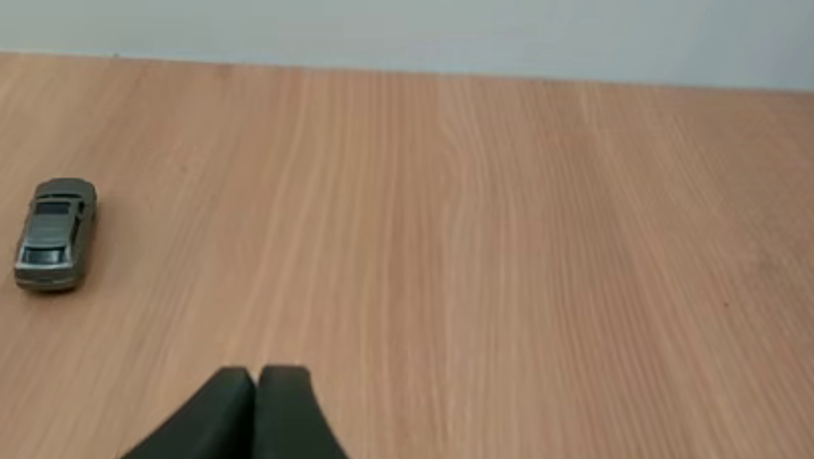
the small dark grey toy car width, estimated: 0.026 m
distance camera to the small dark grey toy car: 0.332 m
